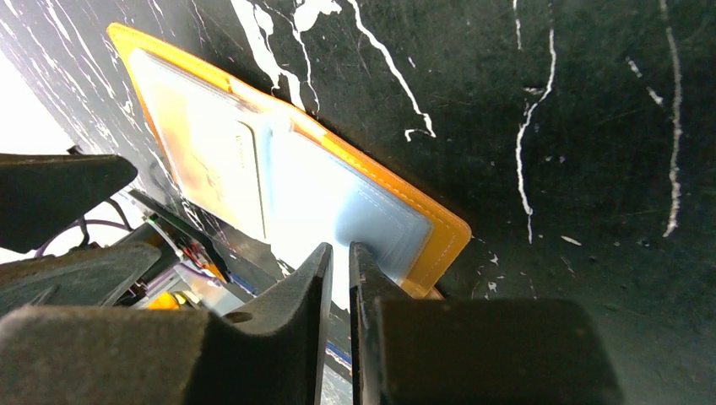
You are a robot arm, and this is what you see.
The distance between the lens and the spot at pixel (x=187, y=214) is 35.4 cm.
In this image, the depth of the spot at pixel (x=78, y=216) is roughly 19.0 cm.
The camera's distance to the spot at pixel (x=234, y=364) comes out to 4.7 cm.
